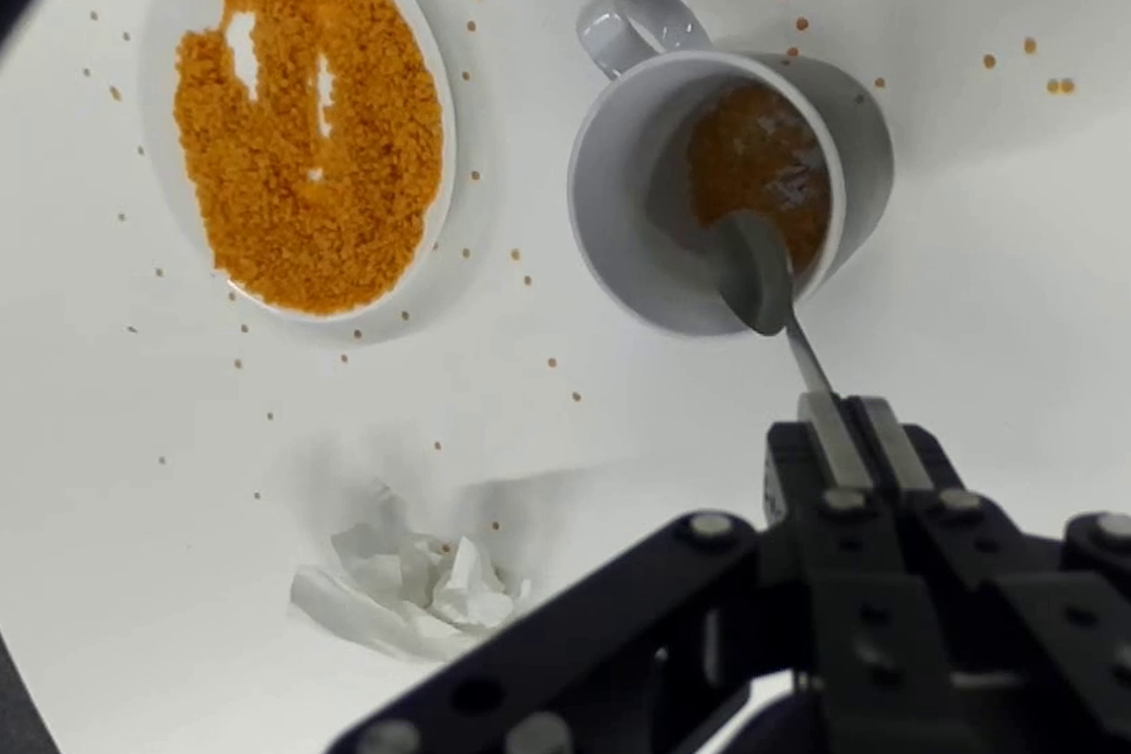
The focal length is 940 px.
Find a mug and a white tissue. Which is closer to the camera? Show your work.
Mug: at (672, 74), depth ≈ 28.6 cm
White tissue: at (418, 600), depth ≈ 48.3 cm
Compare the depths: 28.6 < 48.3
Closer to the camera: mug
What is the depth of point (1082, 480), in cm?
35.5
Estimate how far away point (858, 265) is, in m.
0.367
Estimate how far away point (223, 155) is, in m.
0.462
